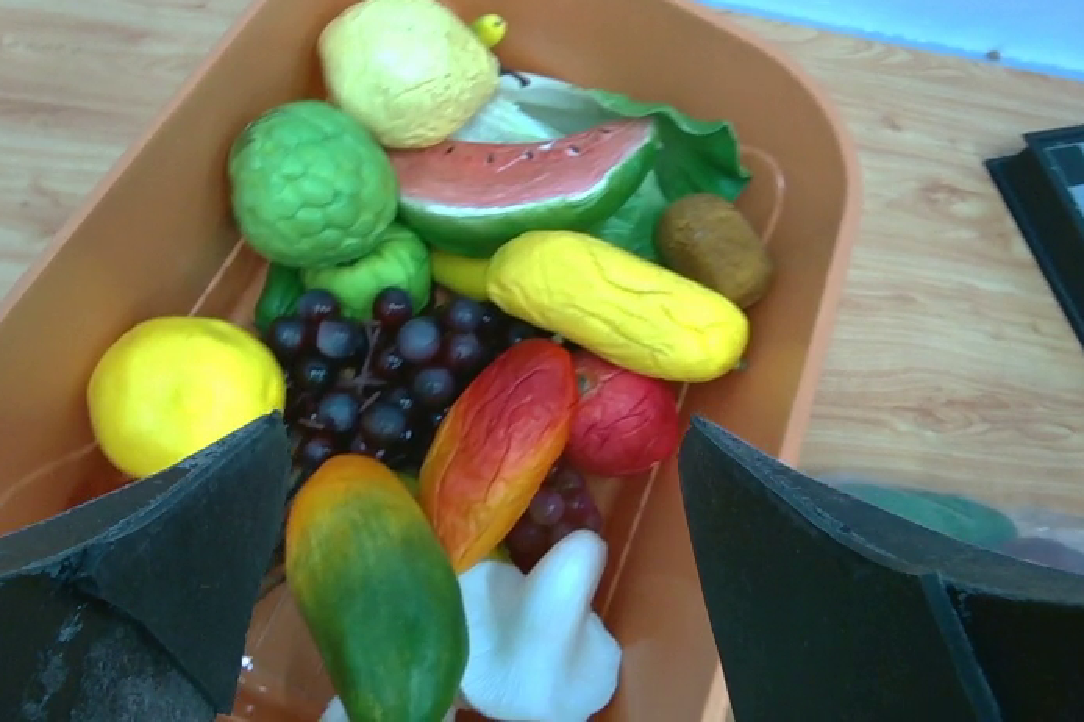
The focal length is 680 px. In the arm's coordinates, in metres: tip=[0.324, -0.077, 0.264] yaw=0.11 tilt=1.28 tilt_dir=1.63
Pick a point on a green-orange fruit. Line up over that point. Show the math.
Green-orange fruit: pixel (380, 588)
Spot straight below the gripper: (428, 521)
Offset right in the image ≈ -0.018 m
Offset up in the image ≈ -0.027 m
Image right, in the arm's axes = (cos(yaw), sin(yaw)) = (cos(0.11), sin(0.11)) = (0.994, 0.110)
Image up, in the arm's axes = (-sin(yaw), cos(yaw)) = (-0.110, 0.994)
Move = offset right × image right + offset up × image up = -0.018 × (0.994, 0.110) + (-0.027) × (-0.110, 0.994) = (-0.015, -0.029) m
Goal = tip + move = (0.324, -0.077) + (-0.015, -0.029) = (0.309, -0.106) m
Length of the move = √((-0.015)² + (-0.029)²) = 0.033 m
Lined up to begin with (within 0.02 m)? 0.033 ≥ 0.02, so no
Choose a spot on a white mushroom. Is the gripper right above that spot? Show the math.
White mushroom: pixel (542, 636)
Spot straight below the gripper: (428, 521)
Offset right in the image ≈ 0.050 m
Offset up in the image ≈ -0.044 m
Image right, in the arm's axes = (cos(yaw), sin(yaw)) = (cos(0.11), sin(0.11)) = (0.994, 0.110)
Image up, in the arm's axes = (-sin(yaw), cos(yaw)) = (-0.110, 0.994)
Move = offset right × image right + offset up × image up = 0.050 × (0.994, 0.110) + (-0.044) × (-0.110, 0.994) = (0.055, -0.038) m
Goal = tip + move = (0.324, -0.077) + (0.055, -0.038) = (0.379, -0.115) m
Length of the move = √(0.055² + (-0.038)²) = 0.067 m
Lined up (within 0.02 m)? 0.067 ≥ 0.02, so no
